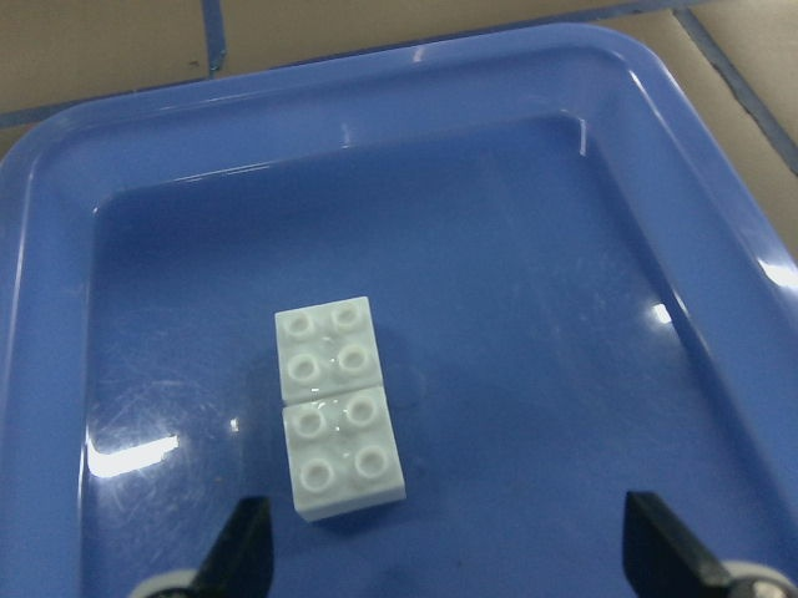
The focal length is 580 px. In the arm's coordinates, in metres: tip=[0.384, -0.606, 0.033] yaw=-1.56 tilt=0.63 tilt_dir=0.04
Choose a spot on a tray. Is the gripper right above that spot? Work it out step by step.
Tray: at (577, 280)
Where the gripper would land: (442, 528)
Error right in the image ≈ 0.057 m
Error up in the image ≈ 0.088 m
Image right, in the arm's axes = (cos(yaw), sin(yaw)) = (cos(-1.56), sin(-1.56)) = (0.011, -1.000)
Image up, in the arm's axes = (-sin(yaw), cos(yaw)) = (1.000, 0.011)
Move = error right · image right + error up · image up = 0.057 · (0.011, -1.000) + 0.088 · (1.000, 0.011) = (0.089, -0.056) m
Target = tip + move = (0.384, -0.606) + (0.089, -0.056) = (0.473, -0.662) m
Distance to move = √(0.089² + (-0.056)²) = 0.105 m
Lined up (within 0.02 m)? 0.105 ≥ 0.02, so no
